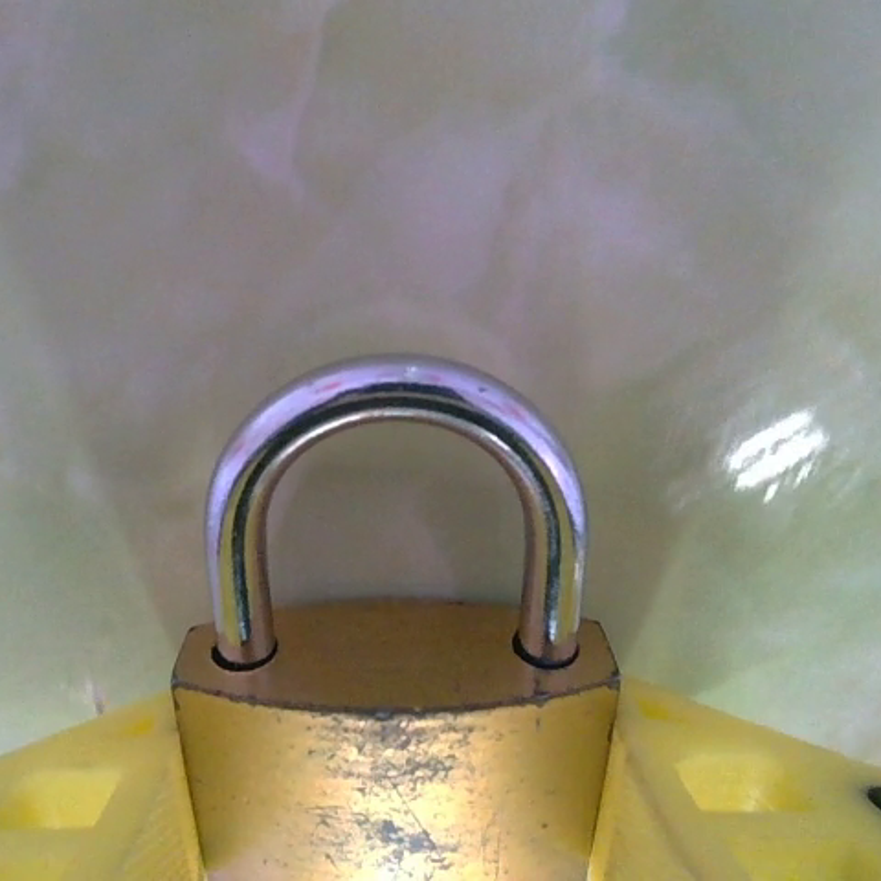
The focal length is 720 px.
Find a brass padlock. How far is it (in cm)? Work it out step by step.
Pixel: (413, 738)
Endpoints: (215, 618), (579, 618)
Span in pixels = 579 - 215 = 364 px
Physical span ≈ 3.8 cm
Distance from the camera = focal length × physical span / span in pixels = 720 × 3.8 / 364 = 7.5 cm
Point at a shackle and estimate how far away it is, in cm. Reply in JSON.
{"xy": [450, 395], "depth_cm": 6.6}
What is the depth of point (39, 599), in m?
0.089
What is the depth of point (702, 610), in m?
0.087
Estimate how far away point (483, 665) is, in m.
0.075
